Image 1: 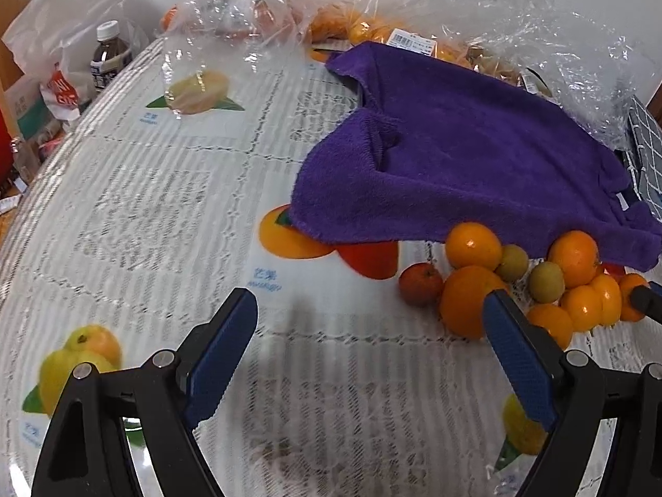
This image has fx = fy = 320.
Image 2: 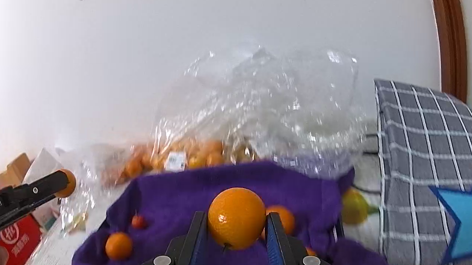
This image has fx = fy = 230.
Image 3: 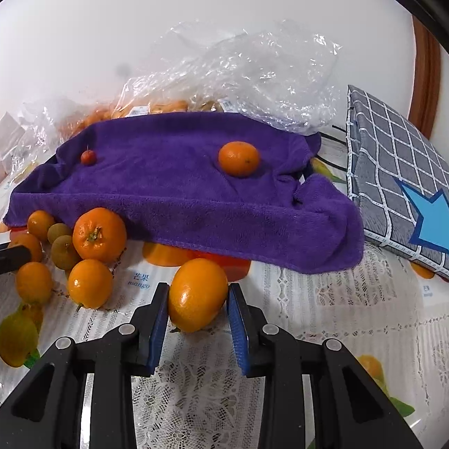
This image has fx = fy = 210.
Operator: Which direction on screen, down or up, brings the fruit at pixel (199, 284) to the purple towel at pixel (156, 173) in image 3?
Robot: Up.
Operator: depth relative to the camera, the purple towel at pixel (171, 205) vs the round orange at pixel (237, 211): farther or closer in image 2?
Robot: Farther.
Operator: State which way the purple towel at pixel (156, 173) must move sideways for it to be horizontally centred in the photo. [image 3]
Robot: Right.
